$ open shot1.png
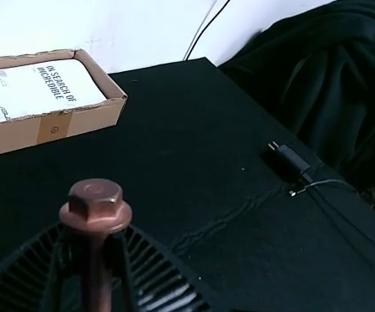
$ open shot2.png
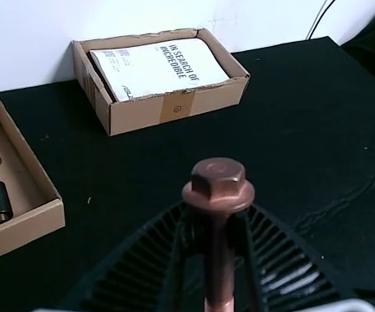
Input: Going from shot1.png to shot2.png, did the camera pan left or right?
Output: left
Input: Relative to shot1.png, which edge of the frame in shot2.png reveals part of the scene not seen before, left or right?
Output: left
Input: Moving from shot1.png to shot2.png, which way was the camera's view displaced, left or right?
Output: left
